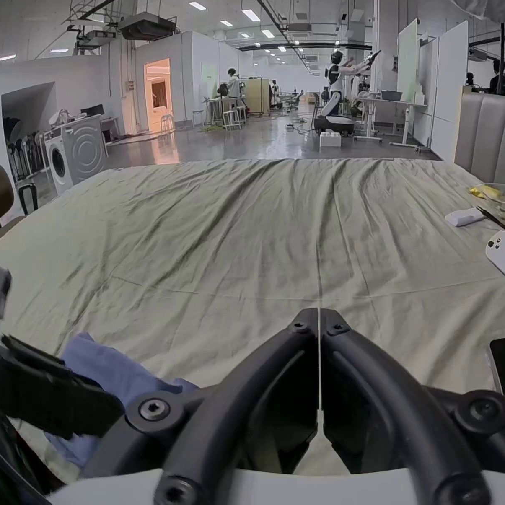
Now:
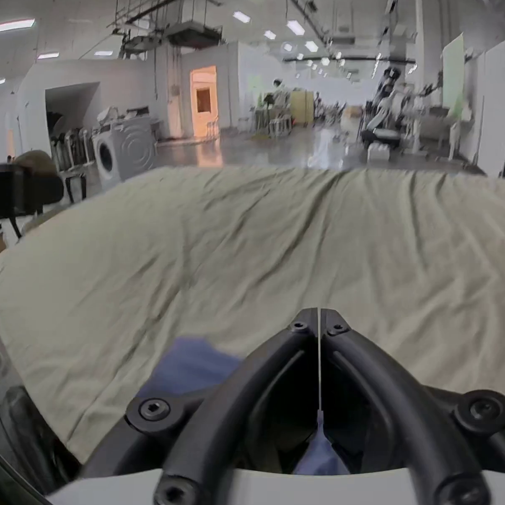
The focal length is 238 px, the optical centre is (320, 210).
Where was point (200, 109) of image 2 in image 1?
[155, 103]
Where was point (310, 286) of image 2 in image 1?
[200, 285]
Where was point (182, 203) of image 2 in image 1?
[113, 207]
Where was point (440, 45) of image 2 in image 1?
[397, 30]
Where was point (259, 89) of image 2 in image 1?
[213, 79]
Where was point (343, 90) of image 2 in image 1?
[301, 77]
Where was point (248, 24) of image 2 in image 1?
[204, 13]
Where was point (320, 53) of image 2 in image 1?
[278, 40]
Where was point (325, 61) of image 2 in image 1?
[282, 49]
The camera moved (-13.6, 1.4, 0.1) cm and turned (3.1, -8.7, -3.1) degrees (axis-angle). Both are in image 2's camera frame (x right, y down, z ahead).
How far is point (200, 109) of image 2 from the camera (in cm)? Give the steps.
Match in image 1: (155, 103)
Lens distortion: too large to triangulate
Depth by eye ≈ 680.0 cm
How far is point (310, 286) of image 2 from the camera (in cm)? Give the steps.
Match in image 1: (200, 285)
Lens distortion: too large to triangulate
Depth by eye ≈ 36.9 cm
